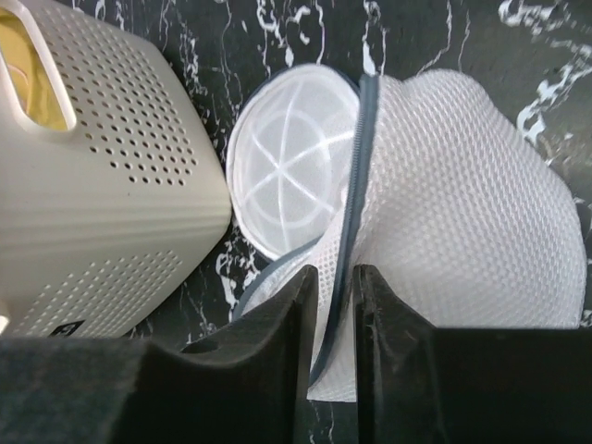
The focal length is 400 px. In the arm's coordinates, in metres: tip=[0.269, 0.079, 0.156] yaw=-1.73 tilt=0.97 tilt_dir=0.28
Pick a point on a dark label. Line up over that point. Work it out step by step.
Dark label: at (71, 326)
Going straight down, the gripper lands at: (339, 271)
Offset right in the image ≈ -0.289 m
Offset up in the image ≈ -0.072 m
Image right, in the arm's axes = (cos(yaw), sin(yaw)) = (cos(-1.73), sin(-1.73)) = (-0.159, -0.987)
Image up, in the arm's axes = (-sin(yaw), cos(yaw)) = (0.987, -0.159)
Move = offset right × image right + offset up × image up = -0.289 × (-0.159, -0.987) + (-0.072) × (0.987, -0.159) = (-0.025, 0.297) m
New position = tip + move = (0.269, 0.079) + (-0.025, 0.297) = (0.244, 0.376) m
Length of the move = √((-0.025)² + 0.297²) = 0.298 m
Already lined up (within 0.02 m)? 0.298 ≥ 0.02, so no
